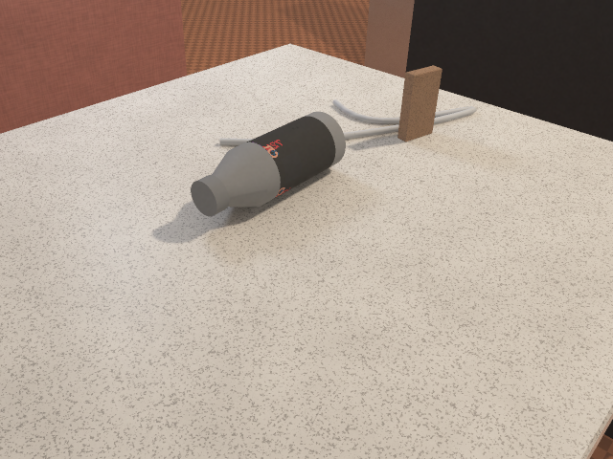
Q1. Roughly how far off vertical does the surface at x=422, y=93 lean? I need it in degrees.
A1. 0°

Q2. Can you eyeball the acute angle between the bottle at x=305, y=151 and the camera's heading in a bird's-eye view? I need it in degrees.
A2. 39°

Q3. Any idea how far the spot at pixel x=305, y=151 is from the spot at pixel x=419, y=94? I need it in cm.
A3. 15.8 cm

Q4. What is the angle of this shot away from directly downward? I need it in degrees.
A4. 56°

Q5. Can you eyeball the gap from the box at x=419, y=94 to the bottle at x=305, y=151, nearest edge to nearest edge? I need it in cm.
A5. 9.5 cm

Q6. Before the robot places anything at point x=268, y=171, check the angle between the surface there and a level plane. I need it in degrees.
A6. 61°

